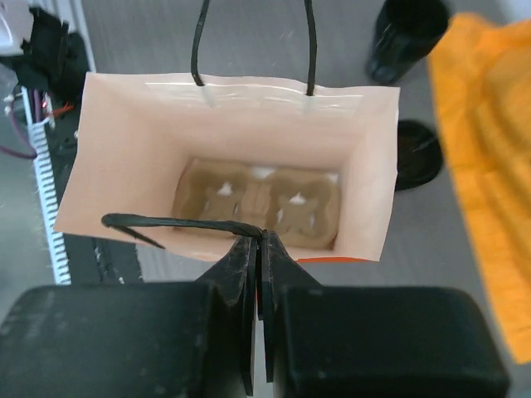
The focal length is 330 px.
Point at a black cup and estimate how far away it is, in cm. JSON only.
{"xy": [410, 28], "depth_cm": 47.4}
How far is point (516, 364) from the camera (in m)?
0.458
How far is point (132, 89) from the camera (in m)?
0.239
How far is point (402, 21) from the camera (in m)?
0.469
